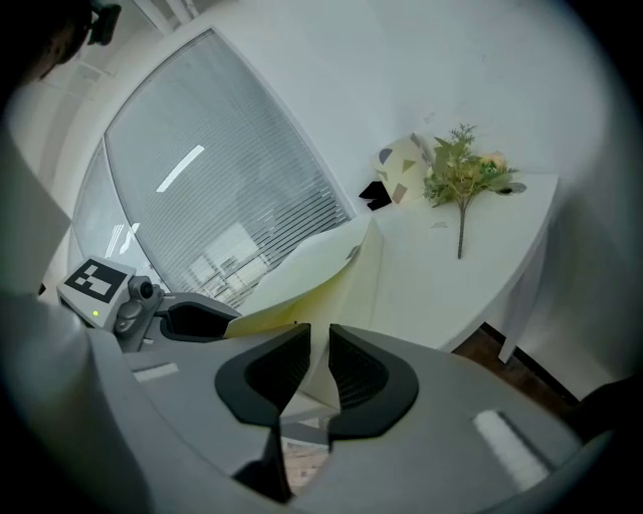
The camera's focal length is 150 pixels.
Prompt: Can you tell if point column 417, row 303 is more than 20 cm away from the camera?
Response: nope

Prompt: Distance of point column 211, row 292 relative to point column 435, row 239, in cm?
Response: about 98.9 cm

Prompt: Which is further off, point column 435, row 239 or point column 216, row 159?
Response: point column 216, row 159

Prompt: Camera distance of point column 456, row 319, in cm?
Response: about 10.4 cm

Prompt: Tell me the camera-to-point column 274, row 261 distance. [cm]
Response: about 72.0 cm

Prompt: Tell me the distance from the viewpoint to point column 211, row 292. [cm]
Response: about 72.6 cm

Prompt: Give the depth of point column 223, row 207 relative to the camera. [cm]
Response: about 62.0 cm

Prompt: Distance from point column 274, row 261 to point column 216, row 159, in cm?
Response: about 56.9 cm

